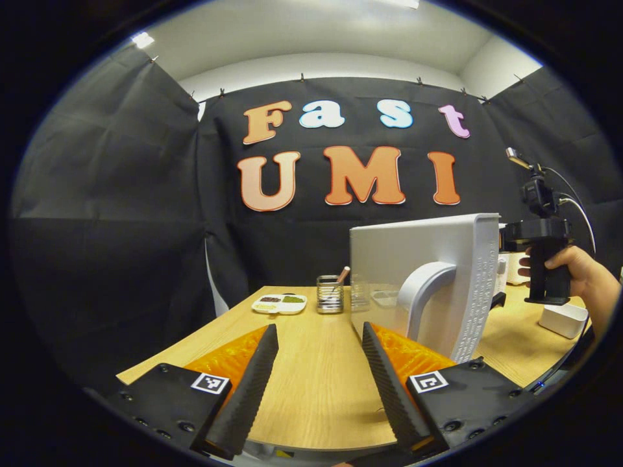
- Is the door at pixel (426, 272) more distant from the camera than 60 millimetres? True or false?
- true
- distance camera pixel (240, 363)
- about 89 millimetres
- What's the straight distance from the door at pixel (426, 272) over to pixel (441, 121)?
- about 1200 millimetres
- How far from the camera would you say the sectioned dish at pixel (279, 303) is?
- about 606 millimetres
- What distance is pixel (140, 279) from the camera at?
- about 541 millimetres
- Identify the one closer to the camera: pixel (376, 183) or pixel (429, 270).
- pixel (429, 270)
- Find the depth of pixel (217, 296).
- about 987 millimetres
